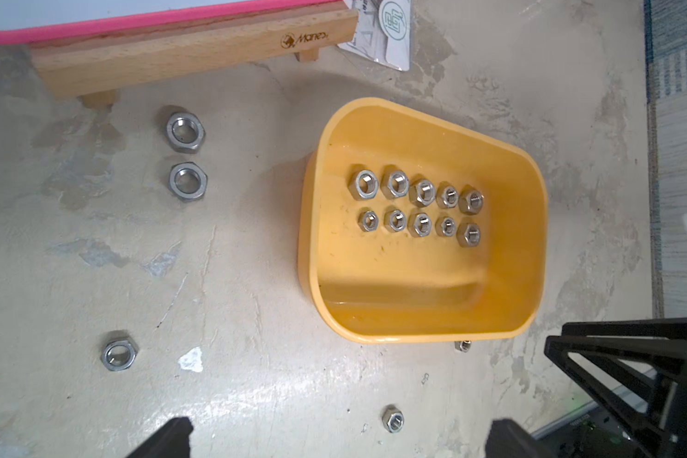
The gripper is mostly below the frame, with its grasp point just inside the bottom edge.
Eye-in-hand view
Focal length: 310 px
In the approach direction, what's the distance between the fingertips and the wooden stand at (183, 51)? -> About 14.1 centimetres.
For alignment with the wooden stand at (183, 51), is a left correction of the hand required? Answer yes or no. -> Yes
